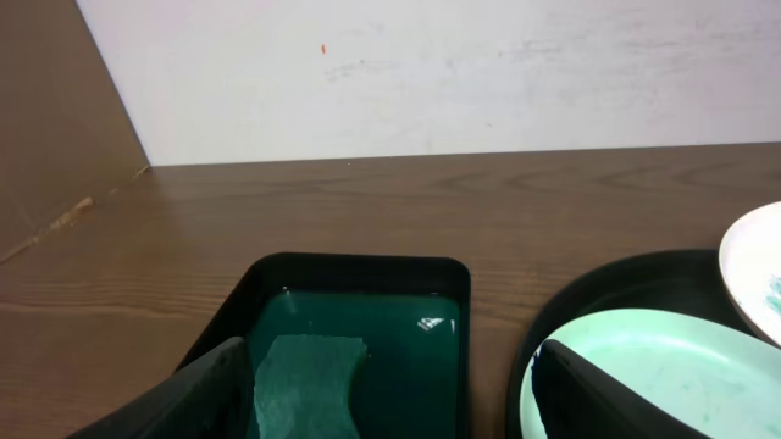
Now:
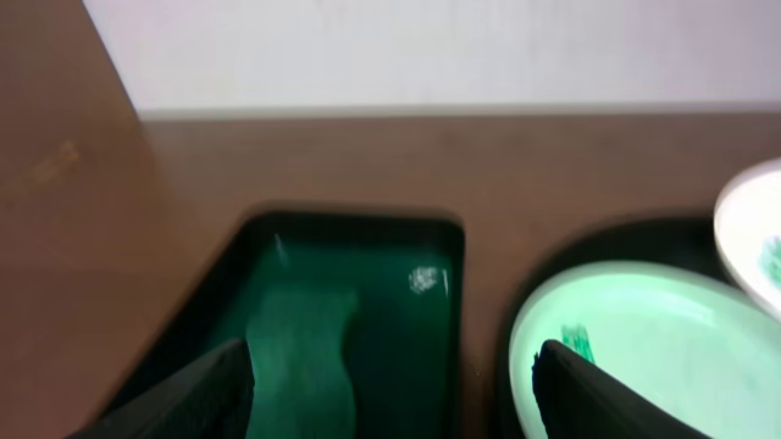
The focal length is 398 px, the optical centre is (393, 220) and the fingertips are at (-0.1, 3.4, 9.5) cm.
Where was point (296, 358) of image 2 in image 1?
[303, 411]
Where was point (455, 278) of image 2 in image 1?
[462, 323]
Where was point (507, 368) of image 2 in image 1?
[517, 410]
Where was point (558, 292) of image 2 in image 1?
[567, 335]
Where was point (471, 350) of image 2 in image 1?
[481, 398]
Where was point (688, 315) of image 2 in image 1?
[696, 352]
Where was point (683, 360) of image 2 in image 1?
[698, 402]
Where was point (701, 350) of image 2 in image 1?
[716, 390]
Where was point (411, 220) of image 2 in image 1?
[417, 263]
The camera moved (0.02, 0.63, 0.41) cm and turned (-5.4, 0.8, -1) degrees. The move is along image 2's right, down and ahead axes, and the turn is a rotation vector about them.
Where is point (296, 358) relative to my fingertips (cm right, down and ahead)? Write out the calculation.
Same point in image 1: (303, 411)
Lens distortion: small
With the camera's turn undone = (303, 411) rotated by (5.4, -0.8, 1) degrees = (298, 366)
Shift in y = 366 - 358 = 8 px, too small to triangulate
Depth by eye ~ 26.6 cm
Right of the camera = (x - centre x) * depth / focal length = (296 - 393) * 26.6 / 398 = -6.5 cm
Down from the camera = (y - centre y) * depth / focal length = (358 - 220) * 26.6 / 398 = 9.2 cm
Offset = (right, down, depth) - fingertips = (-6.5, 9.2, 26.6) - (-0.1, 3.4, 9.5) = (-6.4, 5.8, 17.1) cm
Between the fingers? no
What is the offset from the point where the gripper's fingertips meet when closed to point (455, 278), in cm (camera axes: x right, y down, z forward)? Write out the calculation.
Same point in image 1: (462, 323)
Lens distortion: small
With the camera's turn undone = (462, 323) rotated by (5.4, -0.8, 1) degrees = (454, 285)
Shift in y = 285 - 278 = 7 px, too small to triangulate
Depth by eye ~ 31.2 cm
Right of the camera = (x - centre x) * depth / focal length = (455 - 393) * 31.2 / 398 = 4.9 cm
Down from the camera = (y - centre y) * depth / focal length = (278 - 220) * 31.2 / 398 = 4.5 cm
Offset = (right, down, depth) - fingertips = (4.9, 4.5, 31.2) - (-0.1, 3.4, 9.5) = (5.0, 1.1, 21.7) cm
Between the fingers? no
